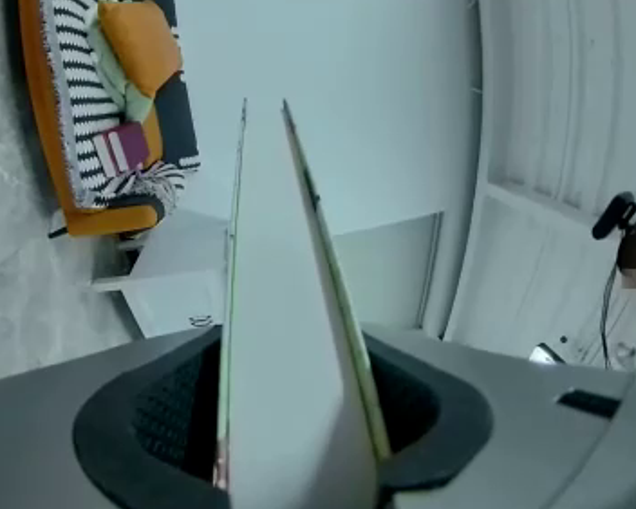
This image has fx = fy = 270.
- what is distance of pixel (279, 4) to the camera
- The camera is 112.1 cm from pixel (279, 4).
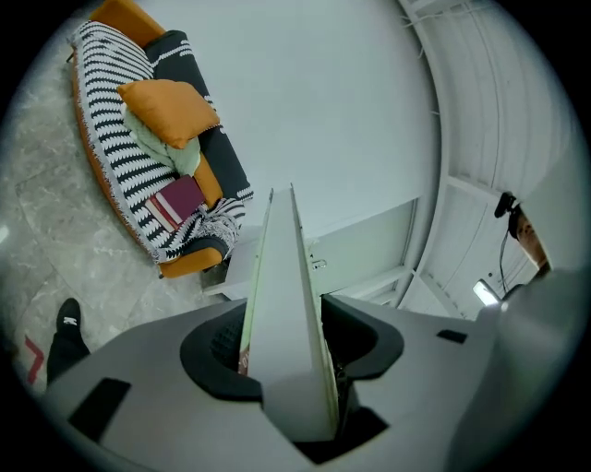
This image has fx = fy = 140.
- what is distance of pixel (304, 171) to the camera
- The camera is 106.2 cm from pixel (304, 171).
